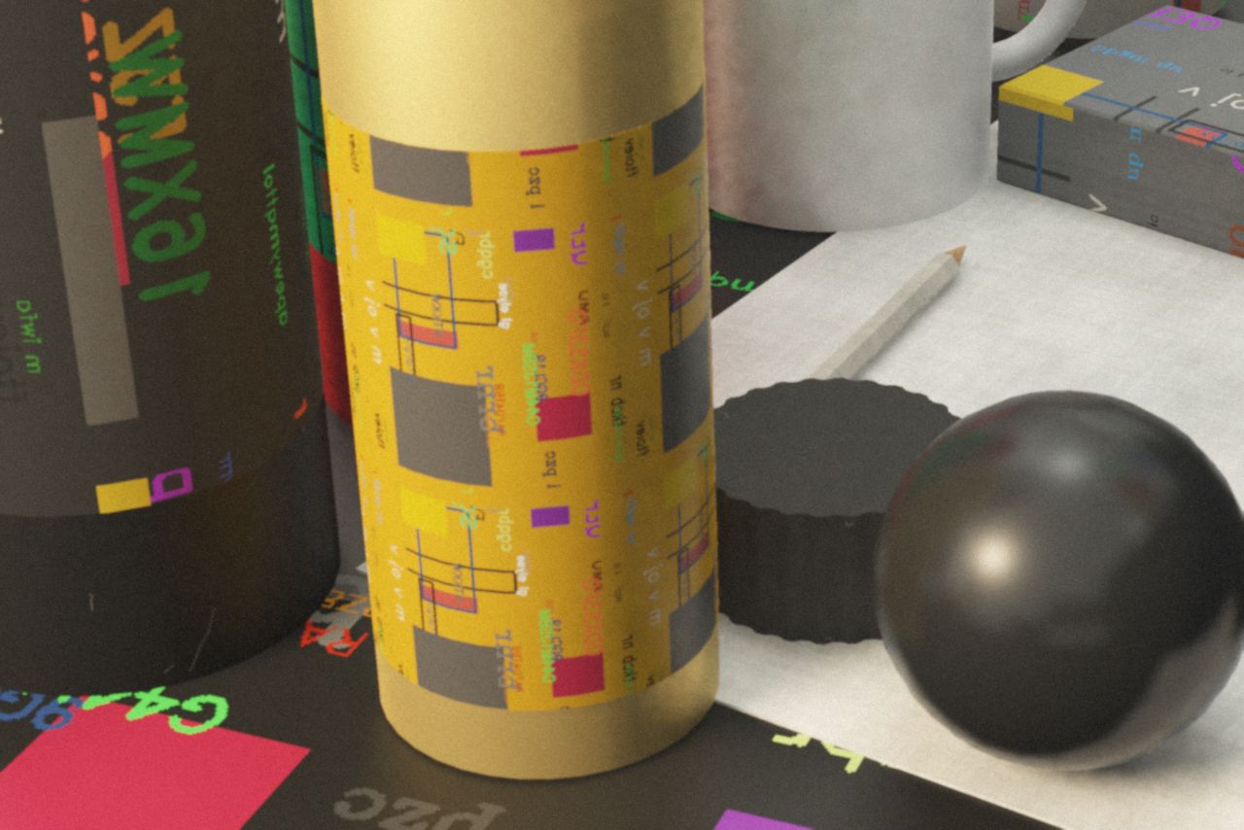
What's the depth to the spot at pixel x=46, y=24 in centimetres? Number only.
45.9
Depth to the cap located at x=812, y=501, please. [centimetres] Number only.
51.9
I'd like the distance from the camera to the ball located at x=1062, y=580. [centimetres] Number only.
44.9
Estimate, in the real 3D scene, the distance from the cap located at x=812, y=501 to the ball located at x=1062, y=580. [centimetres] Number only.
7.9
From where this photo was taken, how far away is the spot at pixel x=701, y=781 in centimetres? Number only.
49.1
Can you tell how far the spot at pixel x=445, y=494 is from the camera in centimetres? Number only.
46.8
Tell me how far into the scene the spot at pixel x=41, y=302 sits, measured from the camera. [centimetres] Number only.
48.2
